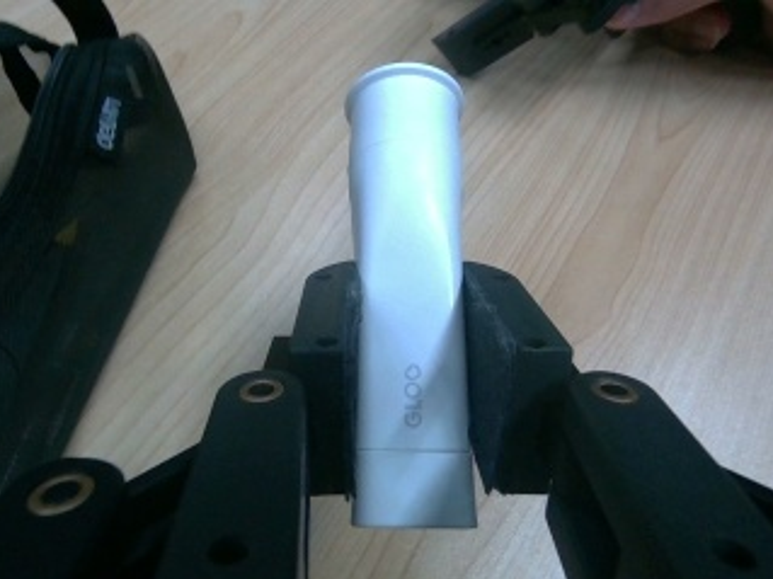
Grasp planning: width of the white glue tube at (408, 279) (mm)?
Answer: 19 mm
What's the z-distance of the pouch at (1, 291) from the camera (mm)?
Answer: 111 mm
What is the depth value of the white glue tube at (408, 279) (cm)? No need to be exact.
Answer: 10 cm
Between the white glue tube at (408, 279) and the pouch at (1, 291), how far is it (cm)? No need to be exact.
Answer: 9 cm
